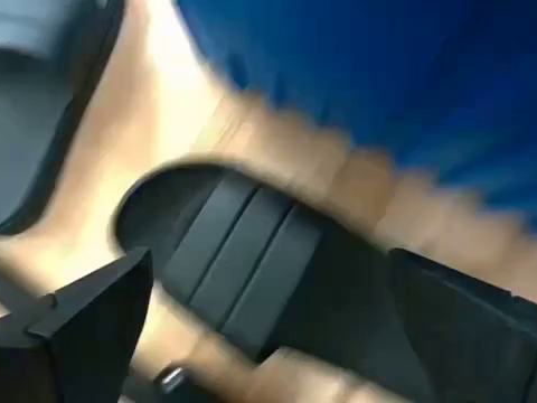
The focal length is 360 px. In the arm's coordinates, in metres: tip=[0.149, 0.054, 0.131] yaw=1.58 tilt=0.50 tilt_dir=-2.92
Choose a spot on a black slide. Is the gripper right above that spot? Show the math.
Black slide: pixel (33, 46)
Spot straight below the gripper: (283, 263)
Gap right in the image ≈ -0.160 m
Gap up in the image ≈ 0.138 m
Image right, in the arm's axes = (cos(yaw), sin(yaw)) = (cos(1.58), sin(1.58)) = (-0.009, 1.000)
Image up, in the arm's axes = (-sin(yaw), cos(yaw)) = (-1.000, -0.009)
Move = gap right × image right + gap up × image up = -0.160 × (-0.009, 1.000) + 0.138 × (-1.000, -0.009) = (-0.137, -0.161) m
New position = tip + move = (0.149, 0.054) + (-0.137, -0.161) = (0.012, -0.107) m
Length of the move = √((-0.137)² + (-0.161)²) = 0.211 m
Lined up (within 0.02 m)? 0.211 ≥ 0.02, so no
